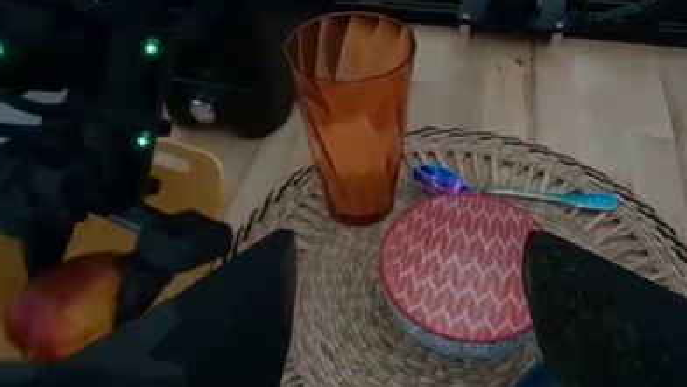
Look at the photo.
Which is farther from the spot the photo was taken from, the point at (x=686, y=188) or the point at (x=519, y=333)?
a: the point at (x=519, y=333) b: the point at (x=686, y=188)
b
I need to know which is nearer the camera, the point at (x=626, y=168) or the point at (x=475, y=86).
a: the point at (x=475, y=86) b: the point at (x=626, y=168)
b
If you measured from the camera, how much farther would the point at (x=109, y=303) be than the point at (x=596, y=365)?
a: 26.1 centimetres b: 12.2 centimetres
a
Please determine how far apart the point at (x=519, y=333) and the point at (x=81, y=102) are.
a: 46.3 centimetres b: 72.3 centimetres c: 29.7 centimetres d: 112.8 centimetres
c
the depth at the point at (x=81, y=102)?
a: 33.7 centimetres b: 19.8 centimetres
a
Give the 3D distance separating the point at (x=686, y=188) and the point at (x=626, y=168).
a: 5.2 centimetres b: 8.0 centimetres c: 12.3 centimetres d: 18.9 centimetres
a
